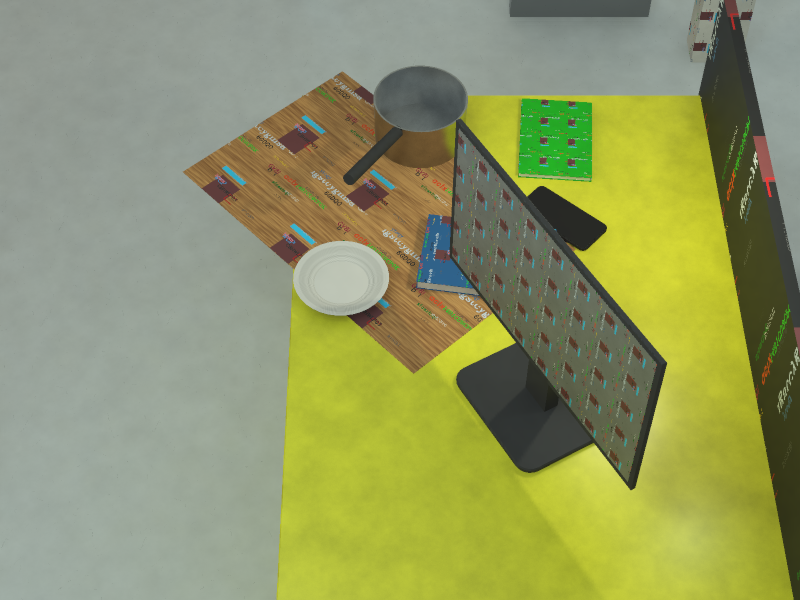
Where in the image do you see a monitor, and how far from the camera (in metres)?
[549, 329], 2.153 metres

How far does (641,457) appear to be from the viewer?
2.061 m

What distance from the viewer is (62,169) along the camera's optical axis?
3.511 m

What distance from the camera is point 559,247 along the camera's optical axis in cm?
201.2

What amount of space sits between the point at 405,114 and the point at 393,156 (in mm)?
120

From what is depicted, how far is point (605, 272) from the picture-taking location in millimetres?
2514

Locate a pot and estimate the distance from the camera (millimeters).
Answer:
(417, 112), 2742 millimeters

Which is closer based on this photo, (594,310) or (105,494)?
(594,310)

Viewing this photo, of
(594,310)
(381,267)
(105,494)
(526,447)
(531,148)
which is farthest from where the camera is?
(105,494)

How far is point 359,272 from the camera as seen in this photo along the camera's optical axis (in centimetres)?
250.5

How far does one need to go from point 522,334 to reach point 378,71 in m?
1.621

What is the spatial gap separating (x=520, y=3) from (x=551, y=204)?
1.357 m

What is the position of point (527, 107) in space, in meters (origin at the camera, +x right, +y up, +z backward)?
(0.238, 0.359, -2.744)

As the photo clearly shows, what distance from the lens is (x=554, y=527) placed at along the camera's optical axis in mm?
2210

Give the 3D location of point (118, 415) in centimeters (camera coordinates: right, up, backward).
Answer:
(-58.9, -24.2, -308.1)

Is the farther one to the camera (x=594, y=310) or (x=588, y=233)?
(x=588, y=233)

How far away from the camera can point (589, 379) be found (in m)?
2.098

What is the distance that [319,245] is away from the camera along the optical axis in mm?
2524

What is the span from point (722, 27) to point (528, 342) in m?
0.748
